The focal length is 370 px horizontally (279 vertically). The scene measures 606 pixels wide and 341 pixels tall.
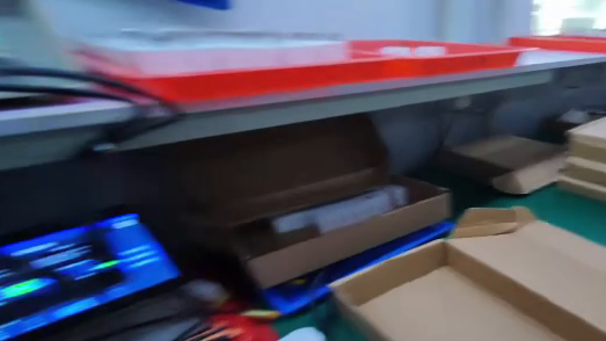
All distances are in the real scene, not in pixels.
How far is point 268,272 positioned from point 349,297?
16.3 cm

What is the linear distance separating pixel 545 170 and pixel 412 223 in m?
0.556

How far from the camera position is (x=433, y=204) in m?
0.719

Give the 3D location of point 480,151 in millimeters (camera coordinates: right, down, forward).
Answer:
(570, -89, 1120)

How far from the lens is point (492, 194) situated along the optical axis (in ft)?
3.105

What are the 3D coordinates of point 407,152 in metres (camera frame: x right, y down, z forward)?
(0.303, -0.073, 1.071)

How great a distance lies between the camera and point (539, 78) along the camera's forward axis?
73.0 centimetres

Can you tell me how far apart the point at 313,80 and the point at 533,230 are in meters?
0.609

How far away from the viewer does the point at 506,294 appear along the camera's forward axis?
0.496 metres

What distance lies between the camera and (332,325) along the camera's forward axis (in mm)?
591

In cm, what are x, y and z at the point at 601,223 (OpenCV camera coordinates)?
(71.4, 16.5, 72.7)

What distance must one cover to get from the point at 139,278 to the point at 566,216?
881 mm

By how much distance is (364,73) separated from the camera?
0.522m

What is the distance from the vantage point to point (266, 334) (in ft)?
1.964

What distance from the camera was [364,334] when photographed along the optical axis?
532 mm

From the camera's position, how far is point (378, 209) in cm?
88.3
